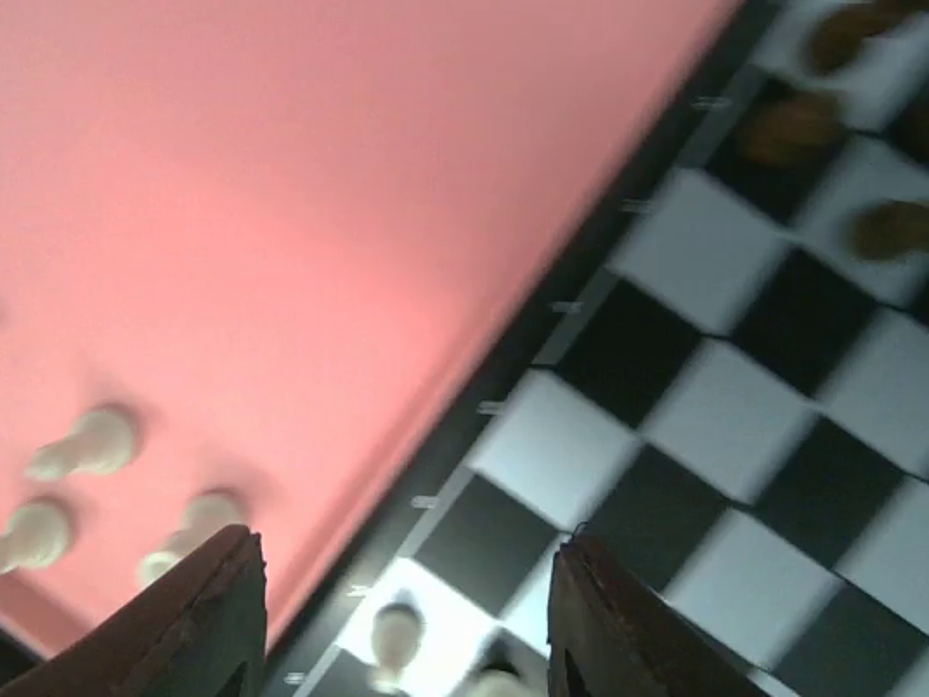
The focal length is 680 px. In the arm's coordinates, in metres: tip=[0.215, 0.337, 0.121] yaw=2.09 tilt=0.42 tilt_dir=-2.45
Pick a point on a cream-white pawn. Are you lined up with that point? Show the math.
Cream-white pawn: pixel (35, 538)
Where the gripper would land: (442, 441)
Error right in the picture ≈ -0.119 m
Error up in the picture ≈ -0.032 m
Picture right, in the arm's axes = (cos(yaw), sin(yaw)) = (cos(2.09), sin(2.09)) = (-0.496, 0.868)
Picture up, in the arm's axes = (-sin(yaw), cos(yaw)) = (-0.868, -0.496)
Move = error right × picture right + error up × picture up = -0.119 × (-0.496, 0.868) + (-0.032) × (-0.868, -0.496) = (0.087, -0.087) m
New position = tip + move = (0.215, 0.337) + (0.087, -0.087) = (0.302, 0.250) m
Distance to move = √(0.087² + (-0.087)²) = 0.123 m
Lined up (within 0.02 m)? 0.123 ≥ 0.02, so no
